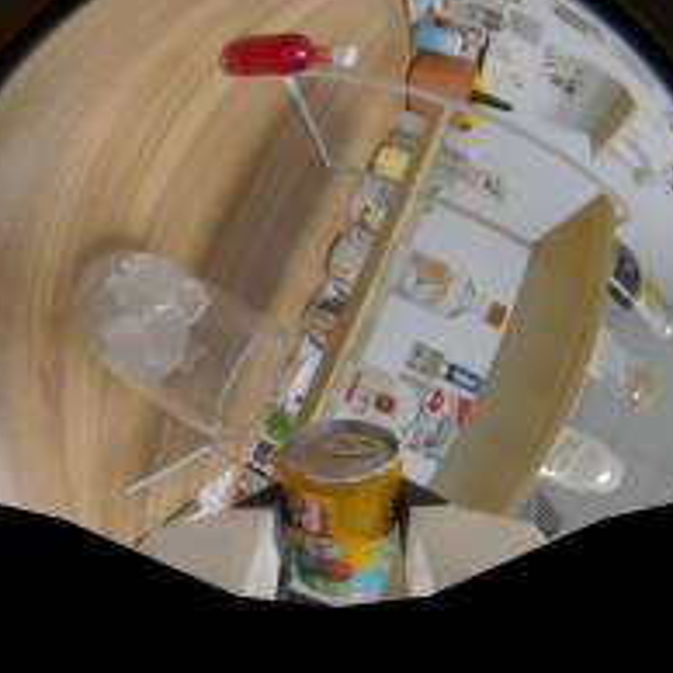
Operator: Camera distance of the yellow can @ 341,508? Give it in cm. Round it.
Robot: 9 centimetres
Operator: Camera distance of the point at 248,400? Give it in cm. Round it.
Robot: 16 centimetres
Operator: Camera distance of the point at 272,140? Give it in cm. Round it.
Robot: 26 centimetres
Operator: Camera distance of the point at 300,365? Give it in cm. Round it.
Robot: 64 centimetres
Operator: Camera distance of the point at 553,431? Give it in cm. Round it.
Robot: 17 centimetres
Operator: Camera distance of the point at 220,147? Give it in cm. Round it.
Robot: 20 centimetres
